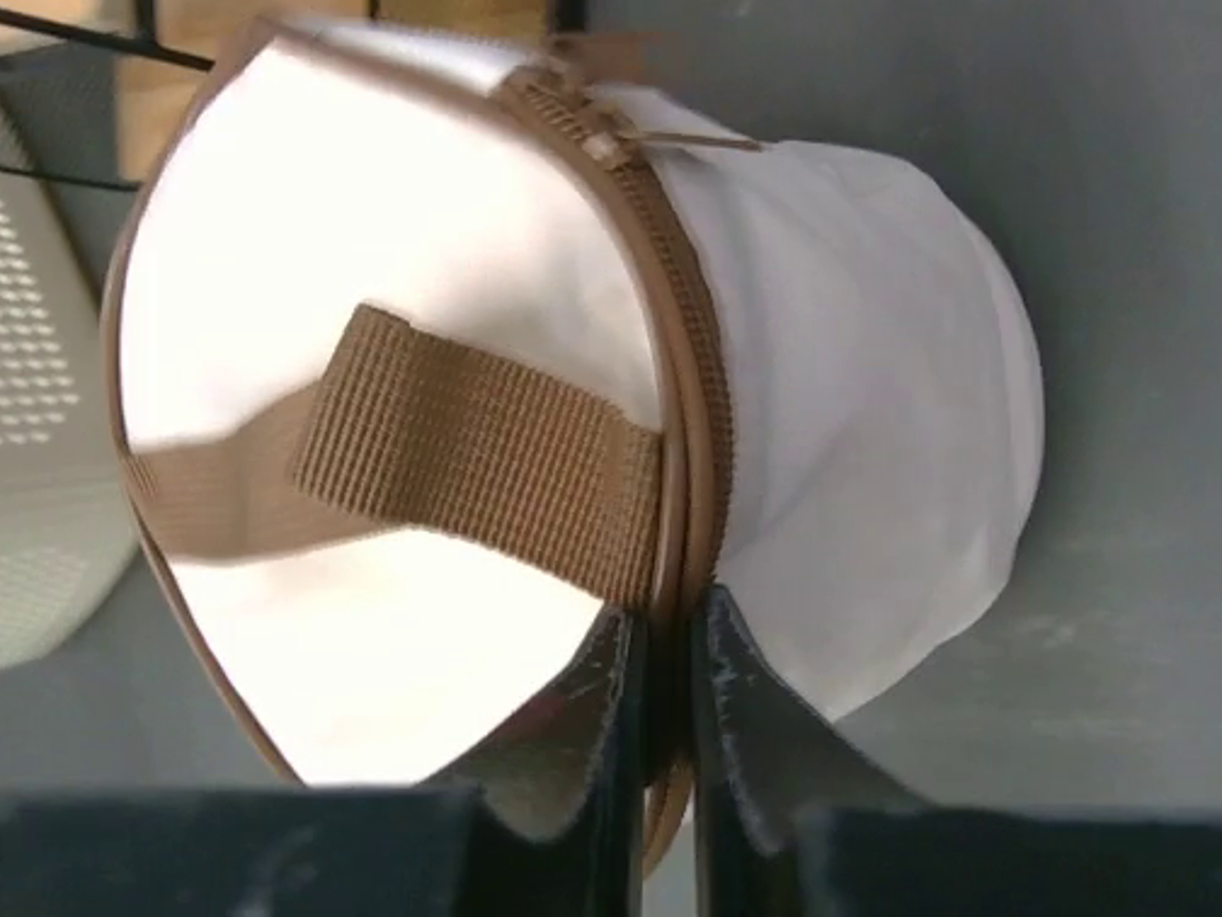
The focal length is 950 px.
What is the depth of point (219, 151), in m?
0.166
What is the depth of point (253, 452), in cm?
18.1
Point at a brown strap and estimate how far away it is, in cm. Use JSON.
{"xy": [435, 433], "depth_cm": 13.2}
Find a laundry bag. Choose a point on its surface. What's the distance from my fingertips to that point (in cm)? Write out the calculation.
Where the fingertips would meet: at (676, 600), depth ≈ 14.9 cm
Laundry bag: at (493, 348), depth ≈ 14.0 cm
Forward = object depth − fingertip depth = 14.0 − 14.9 = -0.9 cm
Right of the fingertips ≈ -2.7 cm
Down from the fingertips ≈ -3.8 cm
Total distance = √(forward² + right² + down²) = √((-0.9)² + (-2.7)² + (-3.8)²) = 4.7 cm
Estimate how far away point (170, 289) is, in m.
0.180
